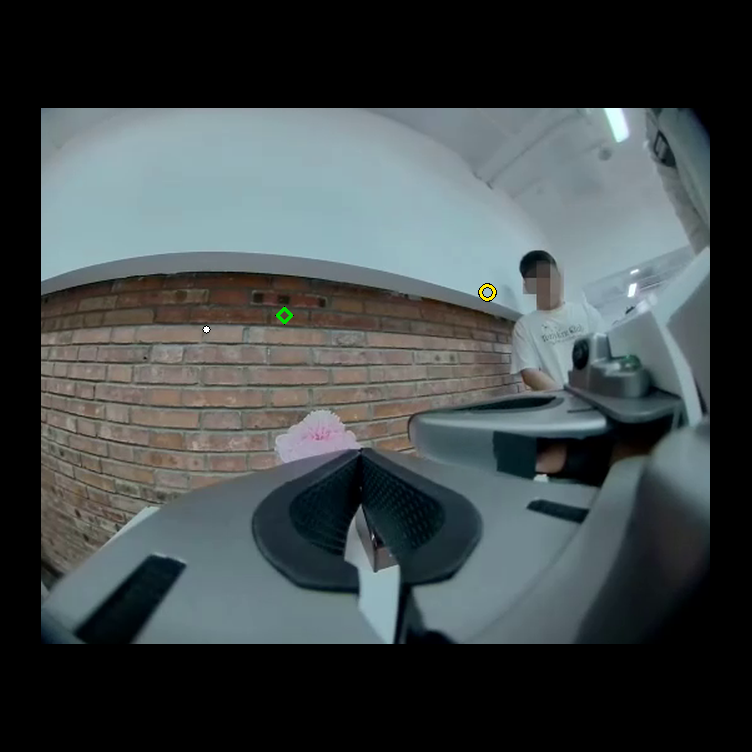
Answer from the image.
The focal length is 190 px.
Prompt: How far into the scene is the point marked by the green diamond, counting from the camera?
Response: Looks like 19.5 inches.

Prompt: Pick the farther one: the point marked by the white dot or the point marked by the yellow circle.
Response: The point marked by the yellow circle lies farther out.

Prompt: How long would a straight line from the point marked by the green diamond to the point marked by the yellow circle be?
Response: Estimated: 31.1 inches.

